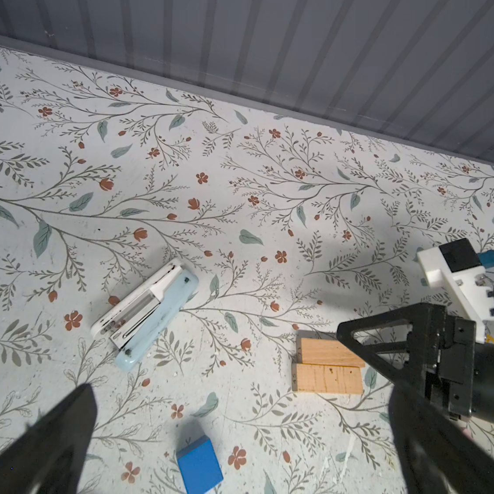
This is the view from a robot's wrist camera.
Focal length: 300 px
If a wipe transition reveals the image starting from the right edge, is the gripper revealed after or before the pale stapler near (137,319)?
before
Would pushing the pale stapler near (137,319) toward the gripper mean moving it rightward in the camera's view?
yes
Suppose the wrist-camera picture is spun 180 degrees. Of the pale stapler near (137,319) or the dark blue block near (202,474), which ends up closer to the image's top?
the dark blue block
